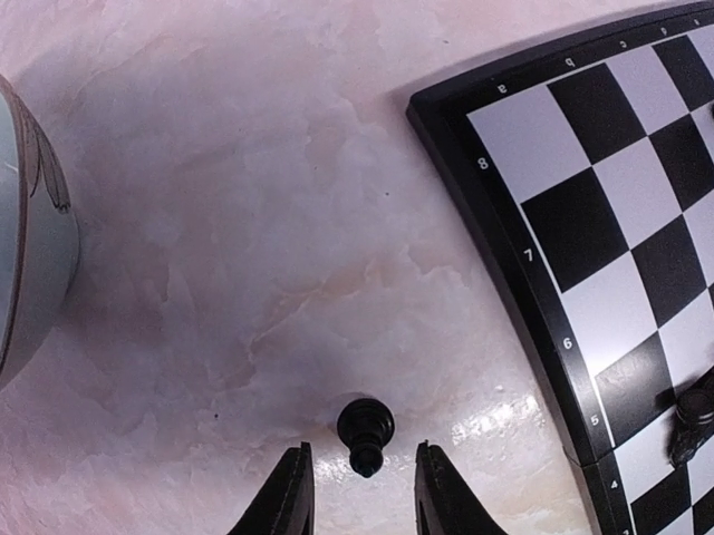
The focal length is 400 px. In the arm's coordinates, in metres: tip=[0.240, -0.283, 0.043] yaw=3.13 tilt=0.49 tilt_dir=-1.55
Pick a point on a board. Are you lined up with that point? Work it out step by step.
Board: pixel (571, 145)
Where the gripper would land: (363, 445)
Error right in the image ≈ 0.072 m
Error up in the image ≈ 0.090 m
Image right, in the arm's axes = (cos(yaw), sin(yaw)) = (cos(3.13), sin(3.13)) = (-1.000, 0.012)
Image up, in the arm's axes = (-sin(yaw), cos(yaw)) = (-0.012, -1.000)
Move = error right × image right + error up × image up = 0.072 × (-1.000, 0.012) + 0.090 × (-0.012, -1.000) = (-0.073, -0.089) m
Goal = tip + move = (0.240, -0.283) + (-0.073, -0.089) = (0.167, -0.372) m
Distance to move = √((-0.073)² + (-0.089)²) = 0.115 m
Lined up (within 0.02 m)? 0.115 ≥ 0.02, so no
